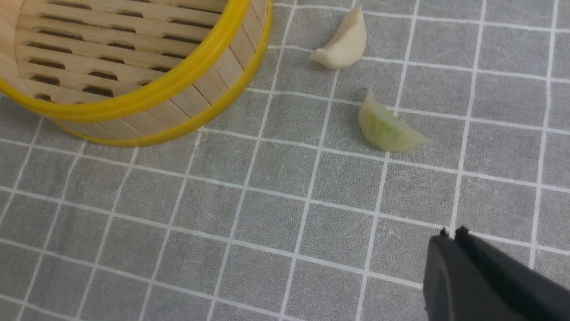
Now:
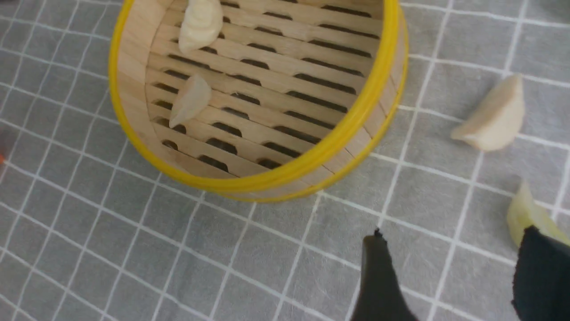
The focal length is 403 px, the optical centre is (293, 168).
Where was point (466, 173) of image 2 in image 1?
[325, 92]
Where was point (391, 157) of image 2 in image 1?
[264, 89]
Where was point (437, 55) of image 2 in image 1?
[297, 2]
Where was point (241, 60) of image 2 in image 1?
[116, 13]
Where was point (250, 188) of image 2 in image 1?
[123, 108]
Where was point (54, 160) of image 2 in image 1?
out of view
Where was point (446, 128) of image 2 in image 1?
[307, 58]
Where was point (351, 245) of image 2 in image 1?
[232, 169]
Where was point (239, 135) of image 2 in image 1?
[115, 79]
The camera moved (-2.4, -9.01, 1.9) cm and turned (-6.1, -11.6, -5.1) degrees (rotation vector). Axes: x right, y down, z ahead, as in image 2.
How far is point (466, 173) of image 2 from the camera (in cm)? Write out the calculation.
Match in image 1: (325, 92)
Lens distortion: small
With the camera's turn undone = (325, 92) rotated by (6.1, 11.6, 5.1) degrees = (421, 50)
Shift in y = 50 − 173 = -123 px
Pixels from centre = 50 − 168 = -118 px
Depth = (focal length × move down − pixels from centre × move ahead) / shift = (403 × (-9.01) − (-118) × 1.9) / (-123) = (-3631.03 − (-224.2)) / (-123) = -3406.83 / (-123) = 27.7 cm
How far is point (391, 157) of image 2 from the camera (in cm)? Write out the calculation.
Match in image 1: (264, 89)
Lens distortion: small
With the camera's turn undone = (264, 89) rotated by (6.1, 11.6, 5.1) degrees = (356, 44)
Shift in y = 44 − 157 = -113 px
Pixels from centre = 44 − 168 = -124 px
Depth = (focal length × move down − pixels from centre × move ahead) / shift = (403 × (-9.01) − (-124) × 1.9) / (-113) = (-3631.03 − (-235.6)) / (-113) = -3395.43 / (-113) = 30.0 cm
